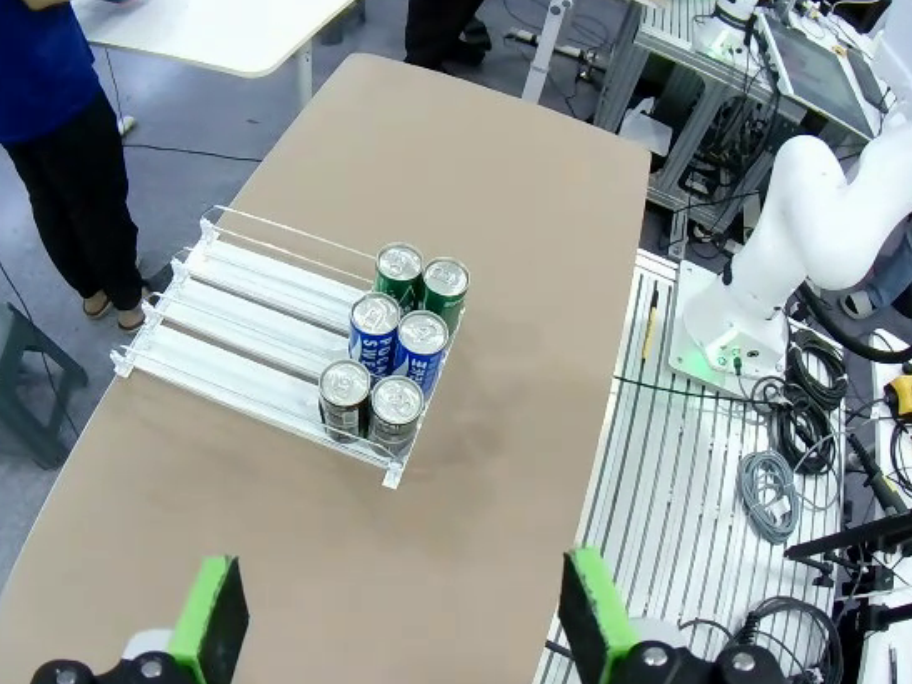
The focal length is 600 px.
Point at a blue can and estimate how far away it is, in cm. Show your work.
Location: (374, 314)
Edges: (351, 334), (396, 337)
Apparent span = √((396 - 351)² + (337 - 334)²) = 45 px
Real span ≈ 4.6 cm
Depth = focal length · real span / apparent span = 600 · 4.6 / 45 = 61.3 cm
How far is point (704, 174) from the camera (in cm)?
198.6
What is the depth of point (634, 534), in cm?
81.5
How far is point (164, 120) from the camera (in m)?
2.17
